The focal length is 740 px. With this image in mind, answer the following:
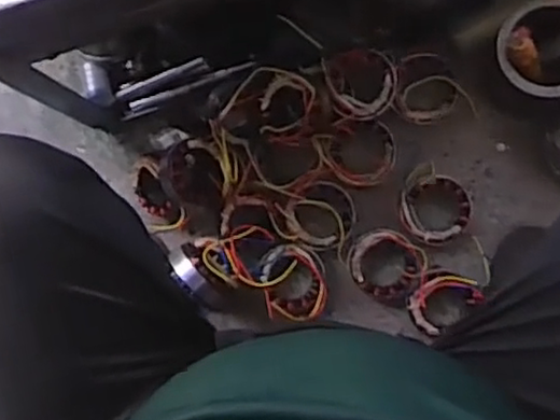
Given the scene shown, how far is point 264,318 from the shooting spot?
0.929 m

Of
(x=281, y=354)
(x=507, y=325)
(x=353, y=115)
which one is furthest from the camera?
(x=353, y=115)

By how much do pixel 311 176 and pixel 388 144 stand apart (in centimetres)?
10.7

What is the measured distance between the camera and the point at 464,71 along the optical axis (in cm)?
96.7

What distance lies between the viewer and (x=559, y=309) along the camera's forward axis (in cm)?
54.2

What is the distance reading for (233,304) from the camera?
92.8 centimetres

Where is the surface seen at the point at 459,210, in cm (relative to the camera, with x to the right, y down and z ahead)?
(22.8, 0.1, 94.8)

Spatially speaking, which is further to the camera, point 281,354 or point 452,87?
point 452,87

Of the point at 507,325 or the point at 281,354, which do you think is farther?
the point at 507,325

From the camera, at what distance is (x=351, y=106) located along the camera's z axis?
92.0cm

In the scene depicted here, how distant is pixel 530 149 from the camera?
95.1 centimetres

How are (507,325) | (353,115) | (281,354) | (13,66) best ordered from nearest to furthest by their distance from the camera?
(281,354) → (507,325) → (13,66) → (353,115)

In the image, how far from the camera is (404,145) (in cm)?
97.5

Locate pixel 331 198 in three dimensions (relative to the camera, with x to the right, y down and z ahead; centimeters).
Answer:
(6.7, -1.5, 96.7)

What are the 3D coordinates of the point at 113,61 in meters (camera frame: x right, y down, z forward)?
(-0.224, -0.199, 0.991)

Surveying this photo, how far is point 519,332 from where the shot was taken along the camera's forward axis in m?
0.565

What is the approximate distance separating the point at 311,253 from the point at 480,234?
0.227 m

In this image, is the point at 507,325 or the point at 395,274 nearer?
the point at 507,325

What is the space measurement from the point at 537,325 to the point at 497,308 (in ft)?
0.105

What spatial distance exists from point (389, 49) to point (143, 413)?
2.156 ft

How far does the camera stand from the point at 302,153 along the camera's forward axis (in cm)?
95.9

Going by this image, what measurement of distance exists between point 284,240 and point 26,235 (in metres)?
0.456

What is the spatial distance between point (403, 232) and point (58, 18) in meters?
0.503
